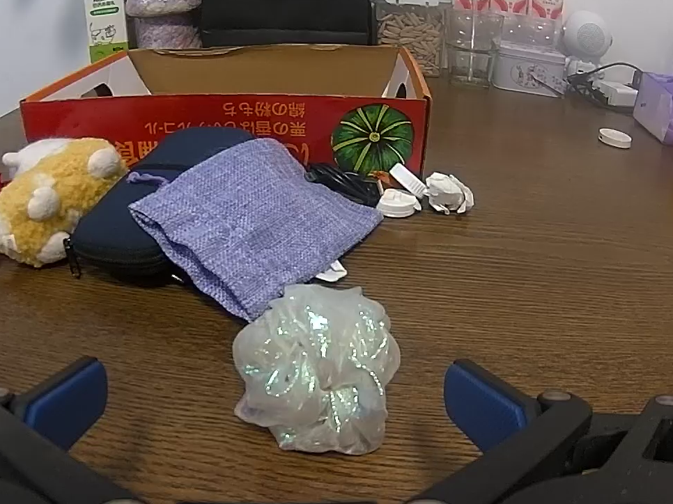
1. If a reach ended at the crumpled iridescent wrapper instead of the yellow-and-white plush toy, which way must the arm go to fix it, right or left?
left
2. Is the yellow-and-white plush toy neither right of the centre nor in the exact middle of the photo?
yes
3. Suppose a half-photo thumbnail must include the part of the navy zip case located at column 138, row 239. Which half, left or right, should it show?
left
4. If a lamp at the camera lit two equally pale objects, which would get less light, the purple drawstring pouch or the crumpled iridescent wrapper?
the purple drawstring pouch
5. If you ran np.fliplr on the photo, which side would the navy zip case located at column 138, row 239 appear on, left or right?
right
